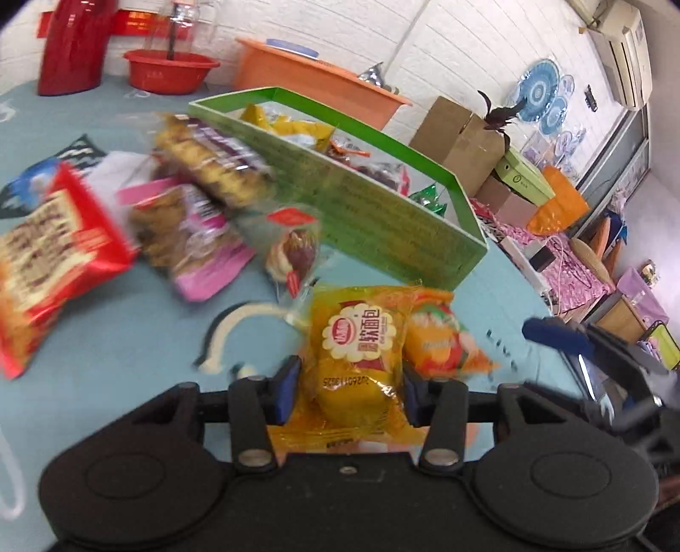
Guess how far point (438, 439) is from the lens. Report lengths in m. -> 0.065 meters
How far back from the lens is point (454, 395)? Report lengths in m. -> 0.088 meters
I'd like to know the distance between point (115, 361) and point (107, 160). Report lengths in m. -> 0.148 meters
Determine whether point (115, 361) is positioned farther from the camera than point (475, 120). Reply YES or NO. -> NO
how far away is point (521, 468) from point (454, 395)
Report lengths in m. -> 0.039 meters
